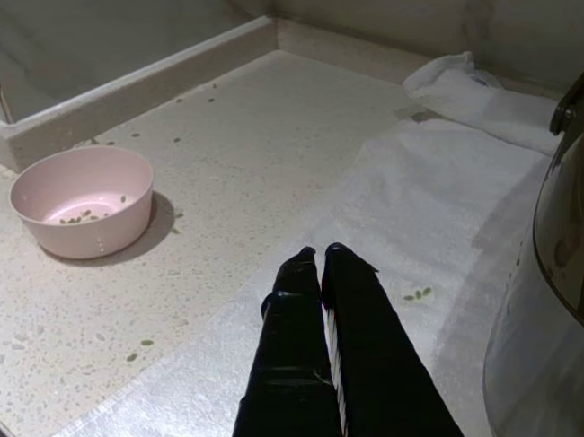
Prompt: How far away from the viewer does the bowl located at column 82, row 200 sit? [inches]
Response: about 21.1 inches

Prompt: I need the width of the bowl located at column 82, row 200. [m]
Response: about 0.120 metres

